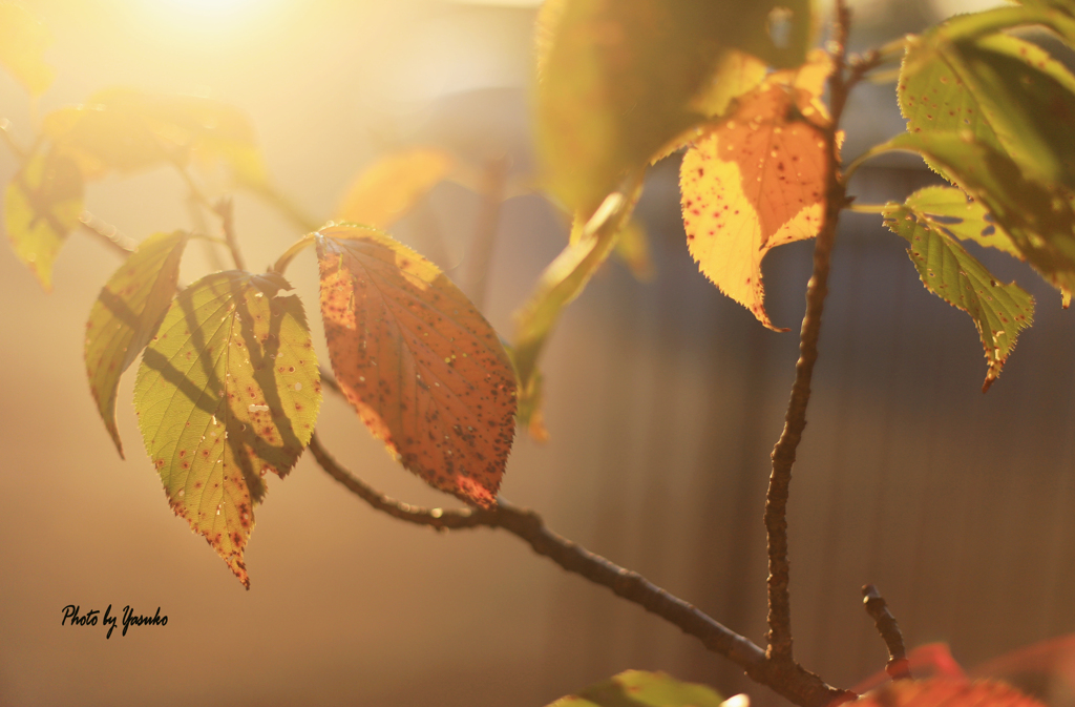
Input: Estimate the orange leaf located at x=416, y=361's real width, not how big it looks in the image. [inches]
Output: My estimate is 1.6 in.
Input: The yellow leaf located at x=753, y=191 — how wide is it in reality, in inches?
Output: 1.4 in or so.
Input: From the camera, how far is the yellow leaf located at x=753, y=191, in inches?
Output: Estimated at 7.1 in.
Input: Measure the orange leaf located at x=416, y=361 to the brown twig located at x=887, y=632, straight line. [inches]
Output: I get 6.1 in.
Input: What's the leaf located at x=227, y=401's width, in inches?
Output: It's about 1.8 in across.
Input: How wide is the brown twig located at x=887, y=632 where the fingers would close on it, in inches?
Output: About 0.2 in, judging by the image.
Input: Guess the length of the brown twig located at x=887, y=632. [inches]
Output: My estimate is 1.1 in.
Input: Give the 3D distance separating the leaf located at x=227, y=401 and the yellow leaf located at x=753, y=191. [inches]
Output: I get 5.6 in.
